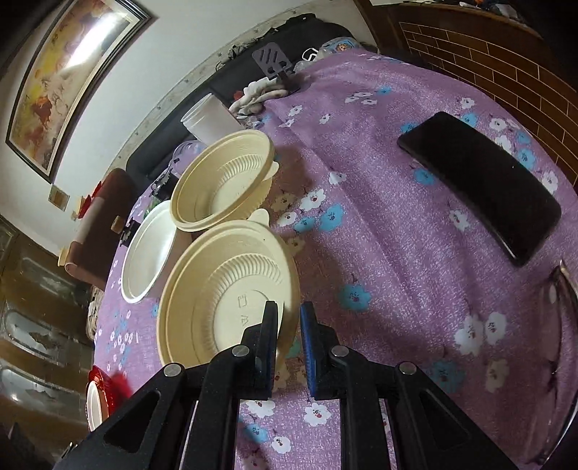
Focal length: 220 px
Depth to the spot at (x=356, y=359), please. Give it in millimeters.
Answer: Roughly 74 mm.
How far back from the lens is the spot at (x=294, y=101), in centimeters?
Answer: I'd say 33.9 cm.
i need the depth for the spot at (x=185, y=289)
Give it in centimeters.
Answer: Looks like 19.9 cm.
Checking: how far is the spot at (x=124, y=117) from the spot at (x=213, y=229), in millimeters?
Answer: It comes to 1881 mm.
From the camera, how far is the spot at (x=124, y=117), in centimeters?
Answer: Maybe 117.7 cm.
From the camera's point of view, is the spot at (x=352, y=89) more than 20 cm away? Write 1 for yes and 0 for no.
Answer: 1
